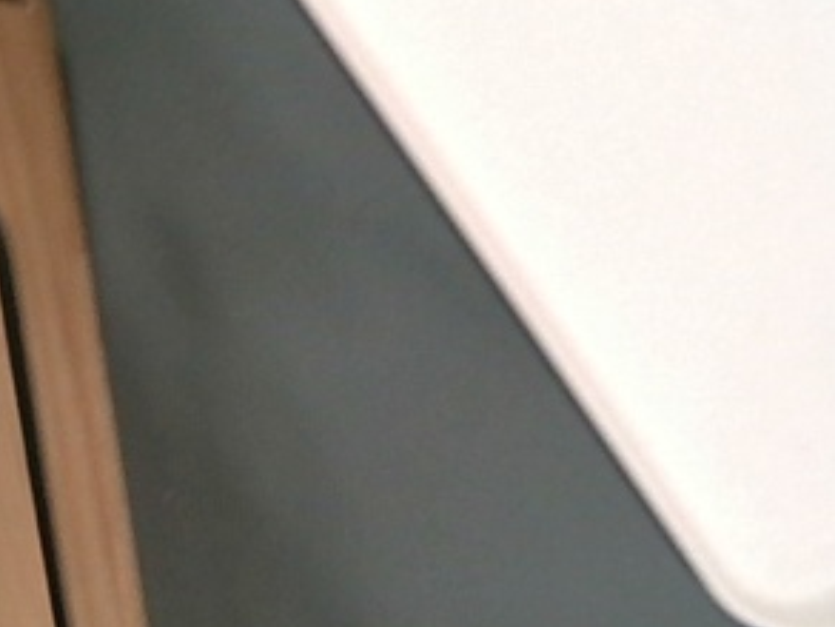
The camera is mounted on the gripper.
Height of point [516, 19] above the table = 0.000 meters
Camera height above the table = 0.369 meters
